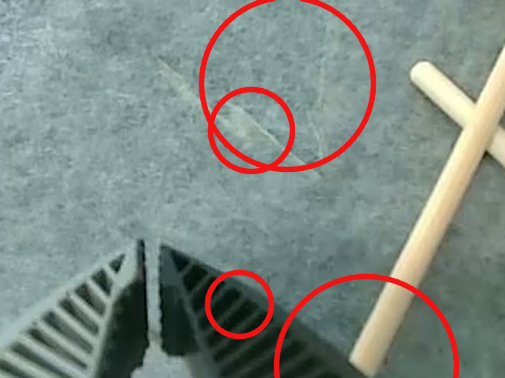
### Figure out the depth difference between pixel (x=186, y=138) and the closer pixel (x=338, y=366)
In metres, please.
0.046

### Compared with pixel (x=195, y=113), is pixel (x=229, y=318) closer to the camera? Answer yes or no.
Yes

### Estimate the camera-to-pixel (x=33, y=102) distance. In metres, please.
0.145

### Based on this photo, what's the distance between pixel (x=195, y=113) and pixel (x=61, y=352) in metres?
0.061

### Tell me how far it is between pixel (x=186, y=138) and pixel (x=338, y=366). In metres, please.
0.063

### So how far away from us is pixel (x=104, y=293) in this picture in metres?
0.111

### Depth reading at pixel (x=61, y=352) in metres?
0.099

